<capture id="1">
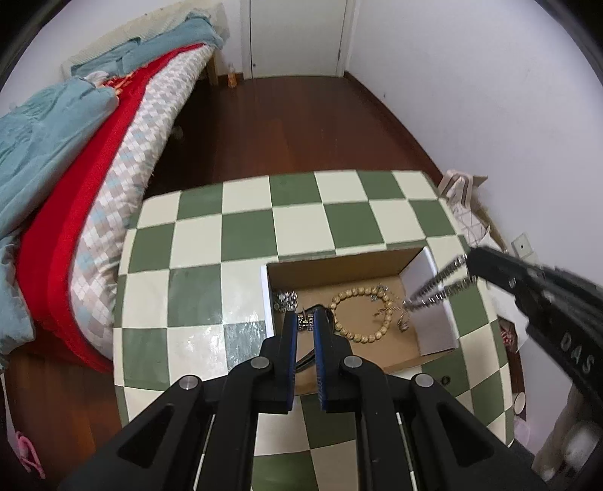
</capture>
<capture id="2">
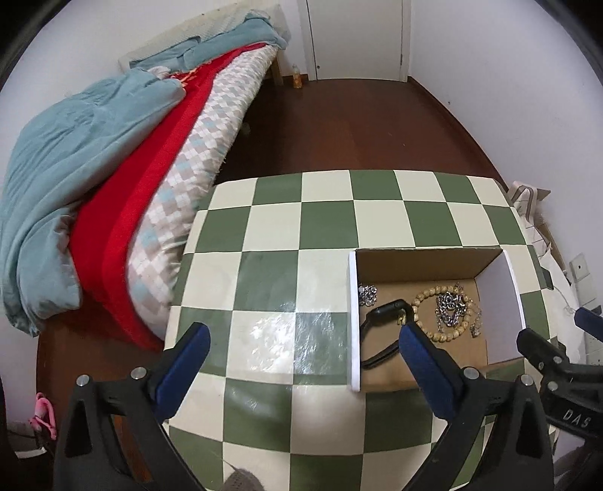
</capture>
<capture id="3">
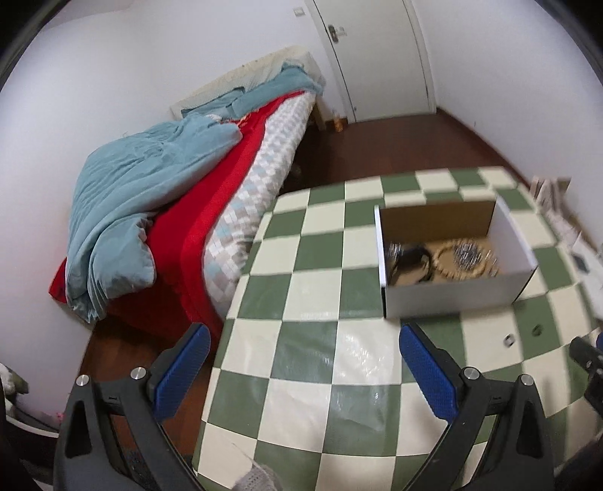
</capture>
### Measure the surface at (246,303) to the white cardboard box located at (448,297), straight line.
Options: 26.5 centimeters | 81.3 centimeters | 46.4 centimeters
26.5 centimeters

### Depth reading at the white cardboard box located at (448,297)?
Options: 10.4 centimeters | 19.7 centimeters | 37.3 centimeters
19.7 centimeters

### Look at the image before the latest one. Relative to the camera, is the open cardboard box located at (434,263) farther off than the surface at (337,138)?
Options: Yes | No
No

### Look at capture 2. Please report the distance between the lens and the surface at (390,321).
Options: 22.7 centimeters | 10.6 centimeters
22.7 centimeters

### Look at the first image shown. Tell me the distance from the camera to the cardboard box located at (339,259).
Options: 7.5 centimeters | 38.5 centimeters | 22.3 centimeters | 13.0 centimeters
22.3 centimeters

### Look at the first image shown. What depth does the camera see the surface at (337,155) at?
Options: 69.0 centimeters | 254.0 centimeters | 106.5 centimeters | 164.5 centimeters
106.5 centimeters

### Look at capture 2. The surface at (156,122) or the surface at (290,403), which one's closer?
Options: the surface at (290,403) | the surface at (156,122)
the surface at (290,403)

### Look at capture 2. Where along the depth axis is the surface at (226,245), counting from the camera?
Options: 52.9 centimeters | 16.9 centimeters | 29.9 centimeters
29.9 centimeters

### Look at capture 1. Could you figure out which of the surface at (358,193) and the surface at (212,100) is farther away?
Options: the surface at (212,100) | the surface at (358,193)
the surface at (212,100)

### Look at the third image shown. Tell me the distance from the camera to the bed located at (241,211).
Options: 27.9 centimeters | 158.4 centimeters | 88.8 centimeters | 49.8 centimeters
49.8 centimeters

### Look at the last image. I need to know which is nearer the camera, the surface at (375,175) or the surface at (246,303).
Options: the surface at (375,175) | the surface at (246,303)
the surface at (246,303)

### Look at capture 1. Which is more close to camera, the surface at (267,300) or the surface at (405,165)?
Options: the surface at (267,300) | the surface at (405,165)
the surface at (267,300)

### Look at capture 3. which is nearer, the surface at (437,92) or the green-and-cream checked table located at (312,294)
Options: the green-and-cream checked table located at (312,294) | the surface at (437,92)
the green-and-cream checked table located at (312,294)

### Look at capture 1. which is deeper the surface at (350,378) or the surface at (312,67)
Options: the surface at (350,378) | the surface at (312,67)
the surface at (312,67)

